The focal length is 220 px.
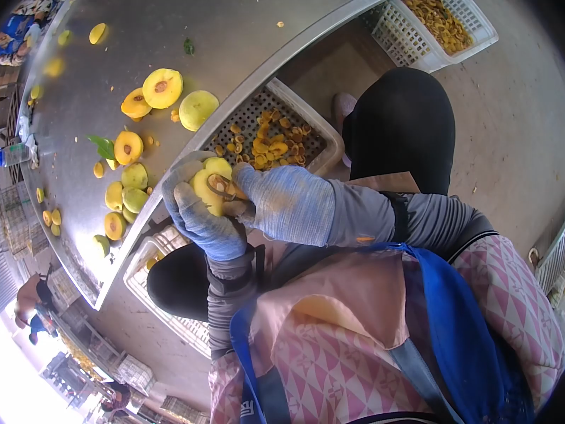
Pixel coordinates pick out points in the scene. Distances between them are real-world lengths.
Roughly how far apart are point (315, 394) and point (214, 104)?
1.255 feet

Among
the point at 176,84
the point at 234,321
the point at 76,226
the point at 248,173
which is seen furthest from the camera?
the point at 76,226

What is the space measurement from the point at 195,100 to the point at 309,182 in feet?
0.70

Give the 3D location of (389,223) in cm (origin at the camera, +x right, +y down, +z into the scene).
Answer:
(11.8, 1.2, 21.7)

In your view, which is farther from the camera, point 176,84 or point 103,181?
point 103,181

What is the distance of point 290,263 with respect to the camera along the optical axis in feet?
1.22

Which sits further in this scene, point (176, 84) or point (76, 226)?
point (76, 226)

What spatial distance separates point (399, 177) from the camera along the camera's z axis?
0.25 metres

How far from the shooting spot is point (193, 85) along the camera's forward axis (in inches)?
11.98

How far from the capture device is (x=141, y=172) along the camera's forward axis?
1.173 ft

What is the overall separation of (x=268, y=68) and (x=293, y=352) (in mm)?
341

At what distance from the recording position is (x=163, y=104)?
0.29 metres

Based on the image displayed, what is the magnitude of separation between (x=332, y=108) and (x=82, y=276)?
111.9cm

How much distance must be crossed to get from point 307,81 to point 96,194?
725 millimetres

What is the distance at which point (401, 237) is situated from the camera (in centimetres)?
22.0

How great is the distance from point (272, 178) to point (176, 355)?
1.83 m

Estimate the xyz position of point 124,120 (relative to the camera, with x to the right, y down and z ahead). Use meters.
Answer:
(-0.331, -0.199, 0.339)

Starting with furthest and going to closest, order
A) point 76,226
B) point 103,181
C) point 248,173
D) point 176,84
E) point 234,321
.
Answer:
1. point 76,226
2. point 103,181
3. point 176,84
4. point 234,321
5. point 248,173

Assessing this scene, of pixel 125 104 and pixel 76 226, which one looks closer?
pixel 125 104

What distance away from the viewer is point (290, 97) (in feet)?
1.31

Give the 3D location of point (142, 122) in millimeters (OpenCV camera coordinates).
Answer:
(-273, -180, 336)

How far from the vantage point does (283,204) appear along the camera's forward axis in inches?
8.10

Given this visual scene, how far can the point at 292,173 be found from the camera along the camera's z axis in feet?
0.75
